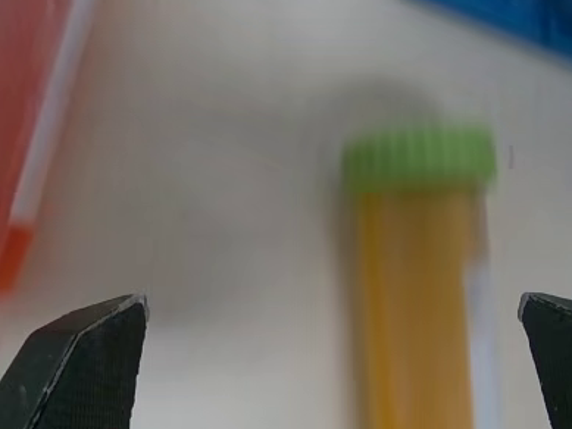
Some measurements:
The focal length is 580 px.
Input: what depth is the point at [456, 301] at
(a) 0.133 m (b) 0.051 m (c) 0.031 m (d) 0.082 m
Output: (a) 0.133 m
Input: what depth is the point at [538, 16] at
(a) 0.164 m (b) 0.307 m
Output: (a) 0.164 m
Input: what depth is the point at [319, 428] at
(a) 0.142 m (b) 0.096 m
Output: (a) 0.142 m
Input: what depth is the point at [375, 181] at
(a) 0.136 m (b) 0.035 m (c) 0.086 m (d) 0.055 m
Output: (a) 0.136 m
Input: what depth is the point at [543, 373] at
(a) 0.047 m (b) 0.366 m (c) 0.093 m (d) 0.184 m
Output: (c) 0.093 m
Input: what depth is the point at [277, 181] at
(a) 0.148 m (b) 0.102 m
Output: (a) 0.148 m
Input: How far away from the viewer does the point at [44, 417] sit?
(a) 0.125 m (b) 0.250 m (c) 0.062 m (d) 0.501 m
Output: (c) 0.062 m
